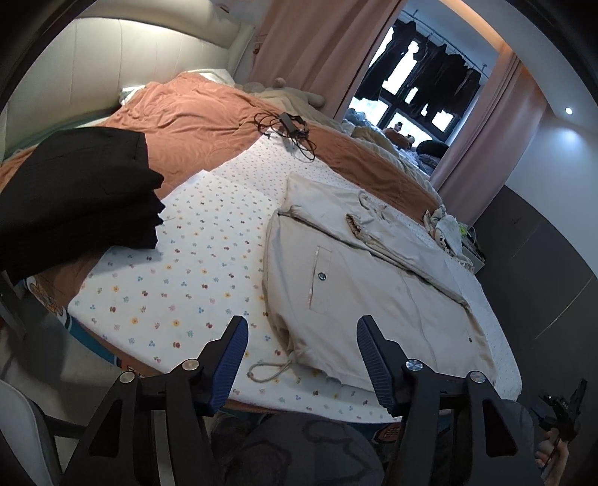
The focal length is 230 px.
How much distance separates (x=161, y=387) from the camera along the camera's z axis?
6.2 cm

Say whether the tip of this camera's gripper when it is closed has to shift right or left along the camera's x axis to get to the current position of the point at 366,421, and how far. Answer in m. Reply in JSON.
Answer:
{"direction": "right", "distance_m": 0.090}

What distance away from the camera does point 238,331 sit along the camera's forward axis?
0.101 metres

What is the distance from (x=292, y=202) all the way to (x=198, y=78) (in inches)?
36.92

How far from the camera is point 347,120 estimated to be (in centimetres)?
179.6

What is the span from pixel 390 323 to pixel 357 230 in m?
0.299

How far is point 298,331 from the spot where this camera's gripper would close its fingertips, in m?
0.132

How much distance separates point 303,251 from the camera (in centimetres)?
41.6

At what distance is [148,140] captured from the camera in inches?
19.10

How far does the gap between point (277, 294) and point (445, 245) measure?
0.992 metres

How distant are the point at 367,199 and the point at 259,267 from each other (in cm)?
67.5

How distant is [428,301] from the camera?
511 mm

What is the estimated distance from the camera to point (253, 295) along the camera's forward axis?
0.300 metres

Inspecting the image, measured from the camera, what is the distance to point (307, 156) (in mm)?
879

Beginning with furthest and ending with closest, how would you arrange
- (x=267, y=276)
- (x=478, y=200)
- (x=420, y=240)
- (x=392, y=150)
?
(x=478, y=200), (x=392, y=150), (x=420, y=240), (x=267, y=276)

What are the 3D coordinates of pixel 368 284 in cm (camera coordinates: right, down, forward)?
(13.3, 4.8, 43.1)

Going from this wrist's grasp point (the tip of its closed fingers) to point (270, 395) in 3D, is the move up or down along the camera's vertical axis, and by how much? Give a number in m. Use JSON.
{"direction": "down", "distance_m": 0.113}

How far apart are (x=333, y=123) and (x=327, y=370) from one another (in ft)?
4.887

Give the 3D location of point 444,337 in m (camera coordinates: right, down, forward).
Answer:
(0.326, 0.174, 0.425)

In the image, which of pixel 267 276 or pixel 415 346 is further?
pixel 415 346

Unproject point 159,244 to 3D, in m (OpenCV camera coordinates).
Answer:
(-0.195, -0.022, 0.276)

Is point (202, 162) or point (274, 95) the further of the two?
point (274, 95)

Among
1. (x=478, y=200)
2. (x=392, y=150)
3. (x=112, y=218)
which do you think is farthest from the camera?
(x=478, y=200)

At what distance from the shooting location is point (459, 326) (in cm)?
50.4

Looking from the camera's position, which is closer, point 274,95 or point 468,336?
point 468,336

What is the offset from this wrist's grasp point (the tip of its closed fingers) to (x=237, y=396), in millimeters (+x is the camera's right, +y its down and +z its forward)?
(-64, 106, 71)

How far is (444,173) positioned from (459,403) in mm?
2089
